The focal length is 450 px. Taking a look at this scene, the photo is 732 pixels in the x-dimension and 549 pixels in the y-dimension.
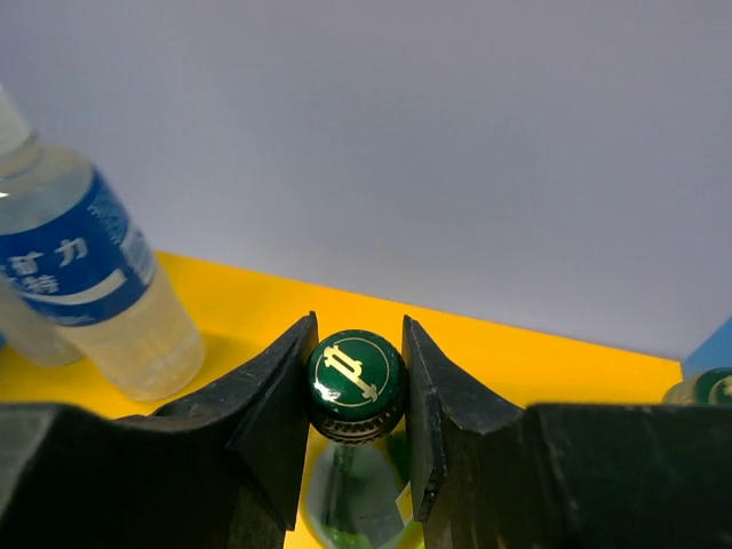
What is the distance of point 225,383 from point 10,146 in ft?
0.53

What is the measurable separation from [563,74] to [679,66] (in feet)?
0.15

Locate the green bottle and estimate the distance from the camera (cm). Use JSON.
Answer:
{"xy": [353, 503], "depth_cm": 13.4}

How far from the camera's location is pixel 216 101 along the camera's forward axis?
26.8cm

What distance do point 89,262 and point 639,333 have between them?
0.34 meters

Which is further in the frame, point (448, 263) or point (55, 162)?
point (448, 263)

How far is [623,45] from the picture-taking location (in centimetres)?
19.1

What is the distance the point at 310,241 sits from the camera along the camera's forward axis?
1.108 ft

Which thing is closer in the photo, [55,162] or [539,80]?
[55,162]

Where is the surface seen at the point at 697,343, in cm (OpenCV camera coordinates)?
(22.2, 4.9, 30.7)

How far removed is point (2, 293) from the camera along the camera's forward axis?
0.879 feet

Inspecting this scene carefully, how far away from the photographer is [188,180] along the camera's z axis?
324 mm

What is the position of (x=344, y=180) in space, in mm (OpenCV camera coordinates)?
(-19, -59, 287)

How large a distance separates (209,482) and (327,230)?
0.900 feet

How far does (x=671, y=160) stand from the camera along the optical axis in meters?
0.22

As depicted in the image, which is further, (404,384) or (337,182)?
(337,182)

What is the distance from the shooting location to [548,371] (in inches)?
12.40

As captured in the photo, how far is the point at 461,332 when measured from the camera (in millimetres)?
337
